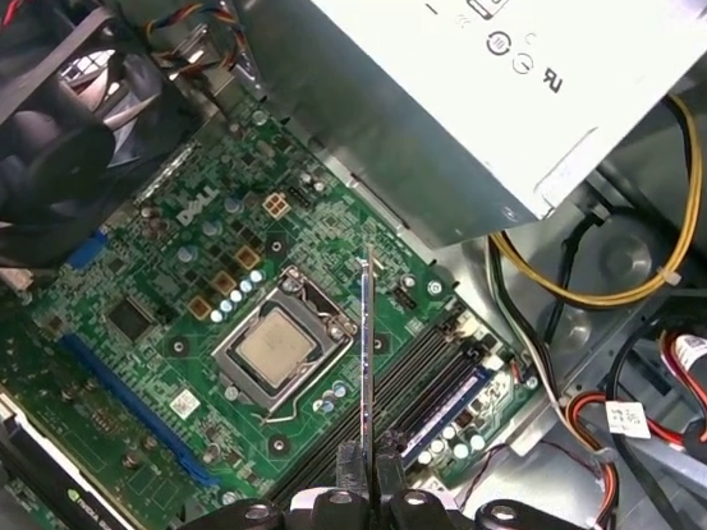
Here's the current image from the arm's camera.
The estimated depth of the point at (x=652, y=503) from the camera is 231 millimetres.
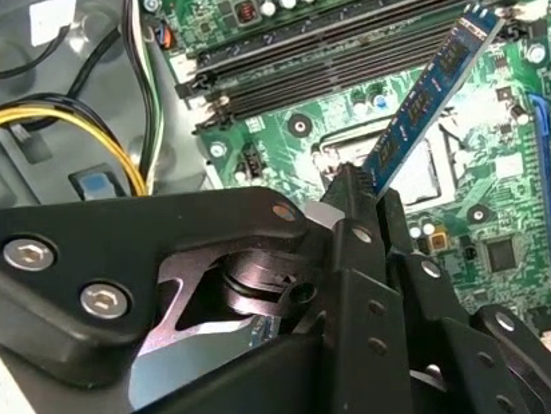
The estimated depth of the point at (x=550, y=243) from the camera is 275 millimetres.
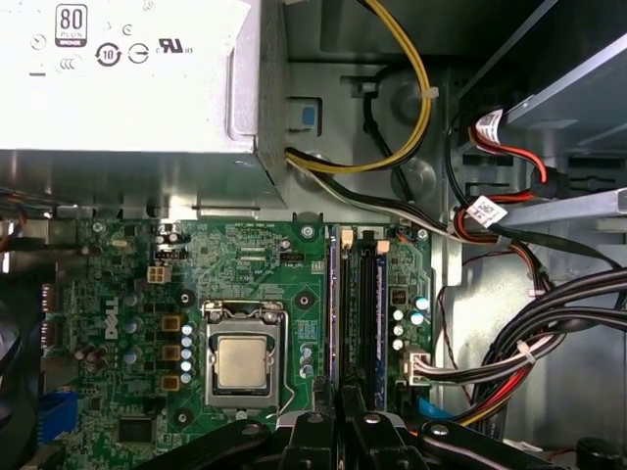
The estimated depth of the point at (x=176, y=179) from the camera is 151 millimetres.
